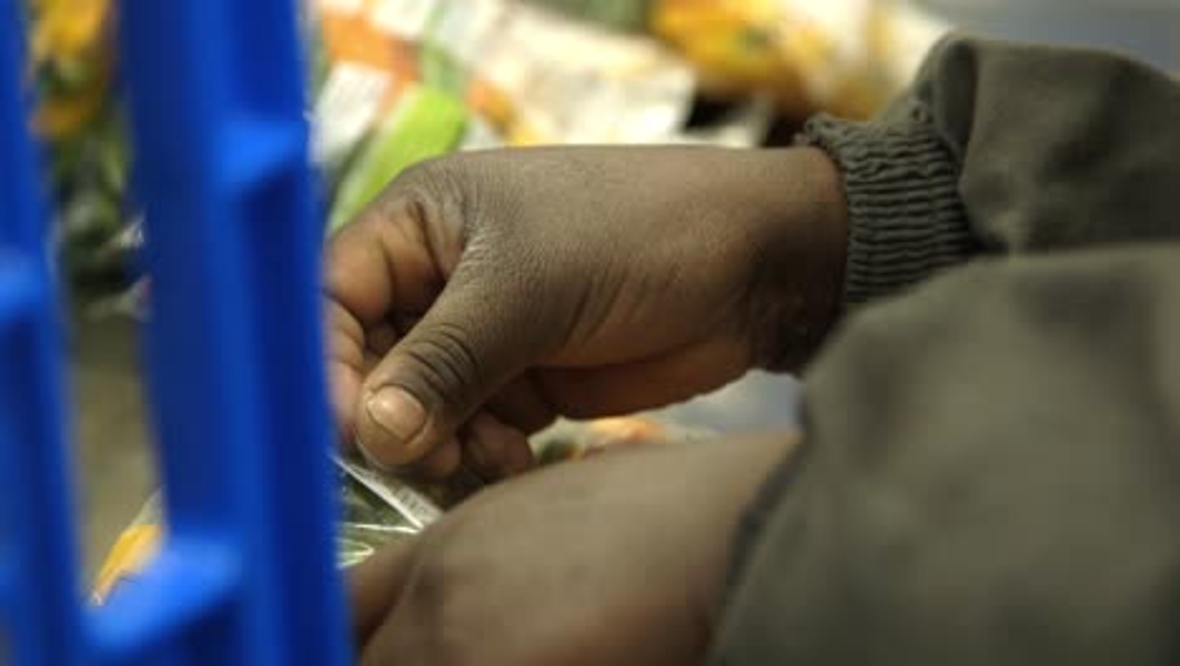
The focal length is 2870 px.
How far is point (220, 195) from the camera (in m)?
0.569
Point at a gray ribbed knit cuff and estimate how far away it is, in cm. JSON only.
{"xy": [896, 203], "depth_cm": 86.3}
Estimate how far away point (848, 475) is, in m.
0.600
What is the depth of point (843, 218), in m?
0.886
